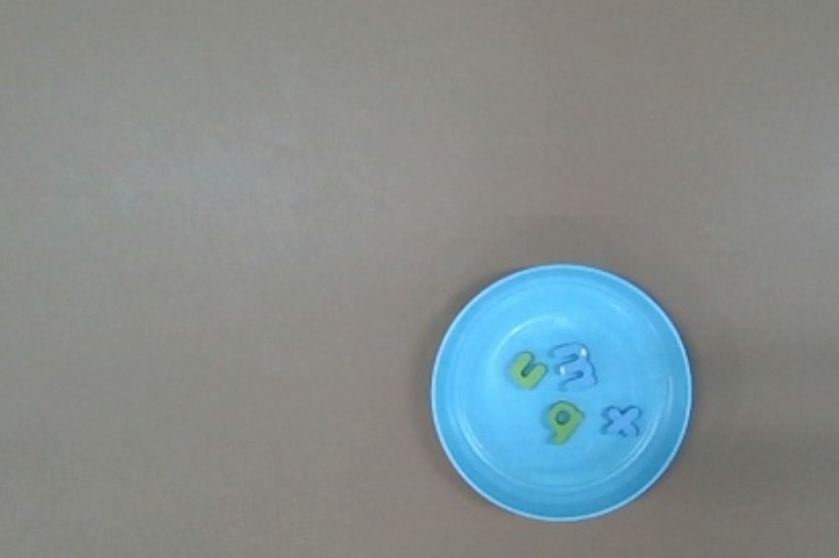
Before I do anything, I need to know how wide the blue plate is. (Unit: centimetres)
The blue plate measures 20 centimetres across.
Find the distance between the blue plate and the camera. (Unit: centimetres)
Relative to the camera, the blue plate sits at a depth of 63 centimetres.
